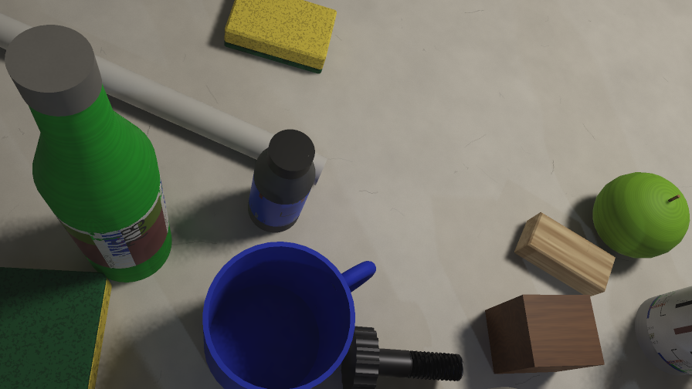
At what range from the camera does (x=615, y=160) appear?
1.800 ft

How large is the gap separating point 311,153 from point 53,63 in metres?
0.176

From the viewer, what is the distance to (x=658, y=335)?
455 mm

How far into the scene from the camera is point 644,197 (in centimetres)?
45.4

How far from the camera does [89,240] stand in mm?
310

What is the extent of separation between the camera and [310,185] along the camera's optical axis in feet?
1.243

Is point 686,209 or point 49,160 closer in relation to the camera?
point 49,160

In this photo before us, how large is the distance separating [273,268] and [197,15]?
262 mm

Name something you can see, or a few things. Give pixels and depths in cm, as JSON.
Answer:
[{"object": "bottle", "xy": [90, 156], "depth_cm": 24.6}, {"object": "bolt", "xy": [393, 363], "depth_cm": 38.8}, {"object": "block", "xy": [543, 334], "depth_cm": 39.3}, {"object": "sponge", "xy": [282, 31], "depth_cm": 48.6}]

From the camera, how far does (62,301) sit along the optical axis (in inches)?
14.10

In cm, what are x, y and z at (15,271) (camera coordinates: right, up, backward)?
(-21.5, -5.0, -35.9)

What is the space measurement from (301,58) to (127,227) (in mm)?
247

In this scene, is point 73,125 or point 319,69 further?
point 319,69

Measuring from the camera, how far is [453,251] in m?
0.470

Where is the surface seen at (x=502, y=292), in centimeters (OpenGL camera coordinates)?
(13.2, -8.3, -46.5)

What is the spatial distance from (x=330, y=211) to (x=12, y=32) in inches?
11.19

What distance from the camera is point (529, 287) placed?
47.3 cm

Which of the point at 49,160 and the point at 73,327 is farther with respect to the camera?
the point at 73,327
